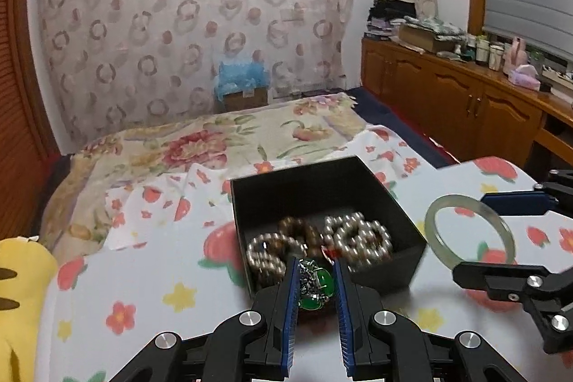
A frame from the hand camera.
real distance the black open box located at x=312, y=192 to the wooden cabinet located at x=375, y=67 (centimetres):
202
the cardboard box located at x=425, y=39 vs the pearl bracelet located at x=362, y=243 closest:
pearl bracelet
